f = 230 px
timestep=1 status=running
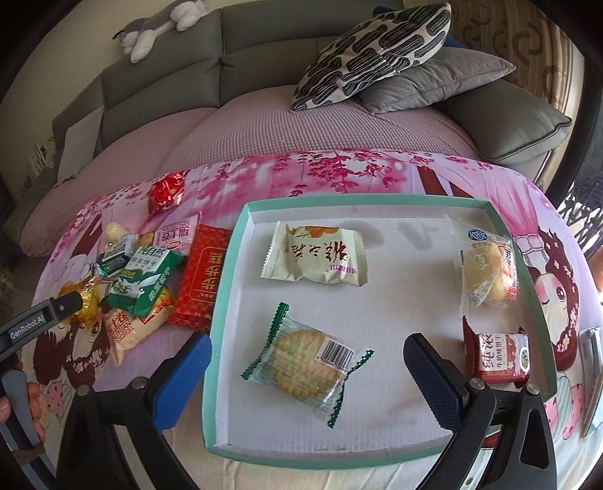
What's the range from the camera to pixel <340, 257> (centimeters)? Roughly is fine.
around 19 cm

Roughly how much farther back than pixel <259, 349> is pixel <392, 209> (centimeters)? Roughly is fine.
around 6 cm

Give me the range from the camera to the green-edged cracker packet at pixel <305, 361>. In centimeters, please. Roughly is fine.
around 15 cm

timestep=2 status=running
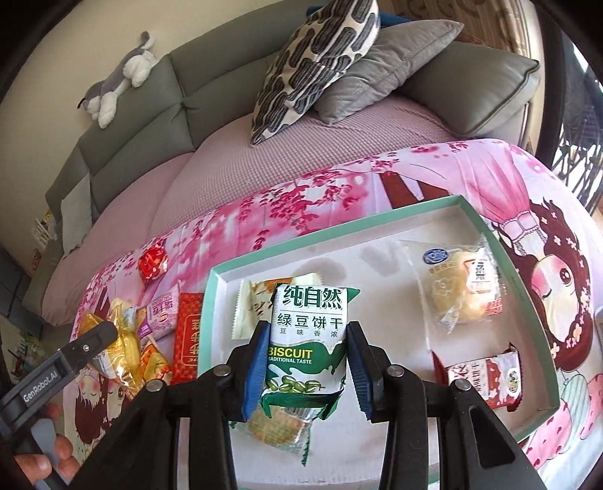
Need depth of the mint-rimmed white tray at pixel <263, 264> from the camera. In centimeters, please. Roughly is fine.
around 25 cm

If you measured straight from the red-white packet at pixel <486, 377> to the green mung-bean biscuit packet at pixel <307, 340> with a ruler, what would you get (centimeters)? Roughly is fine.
around 13 cm

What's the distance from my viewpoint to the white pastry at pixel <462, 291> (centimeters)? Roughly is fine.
around 13 cm

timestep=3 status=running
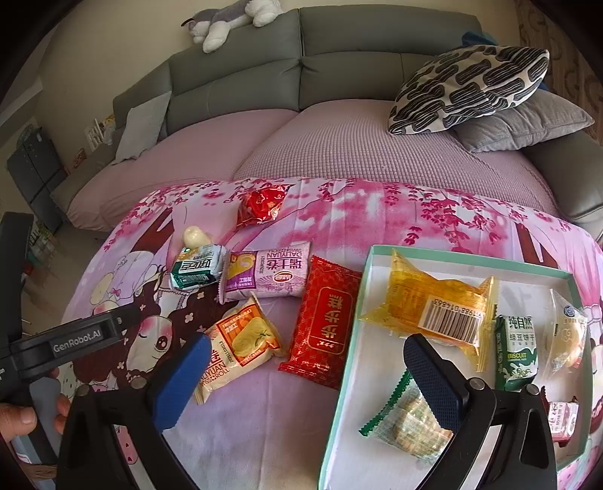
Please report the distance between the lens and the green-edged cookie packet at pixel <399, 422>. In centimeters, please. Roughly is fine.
around 13 cm

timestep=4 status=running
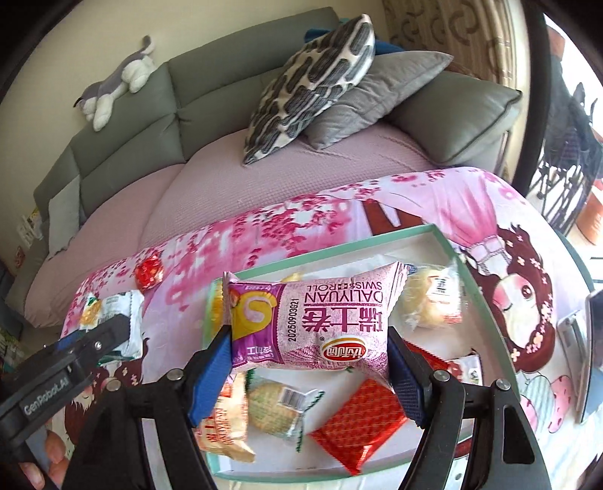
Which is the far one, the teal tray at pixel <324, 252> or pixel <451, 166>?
pixel <451, 166>

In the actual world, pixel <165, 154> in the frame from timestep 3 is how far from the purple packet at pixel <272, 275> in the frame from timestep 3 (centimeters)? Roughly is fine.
around 80 cm

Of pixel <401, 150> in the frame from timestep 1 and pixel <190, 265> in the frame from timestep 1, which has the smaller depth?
pixel <190, 265> in the frame from timestep 1

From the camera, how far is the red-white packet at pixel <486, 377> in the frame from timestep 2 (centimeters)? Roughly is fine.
around 11 cm

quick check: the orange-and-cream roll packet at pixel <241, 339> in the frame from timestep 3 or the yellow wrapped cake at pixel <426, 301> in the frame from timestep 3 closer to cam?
the yellow wrapped cake

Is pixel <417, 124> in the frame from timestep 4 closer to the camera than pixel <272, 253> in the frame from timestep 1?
no

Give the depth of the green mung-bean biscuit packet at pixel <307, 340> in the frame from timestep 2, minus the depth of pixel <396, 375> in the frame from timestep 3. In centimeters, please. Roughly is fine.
-6 cm

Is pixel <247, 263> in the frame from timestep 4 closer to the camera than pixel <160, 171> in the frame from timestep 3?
yes

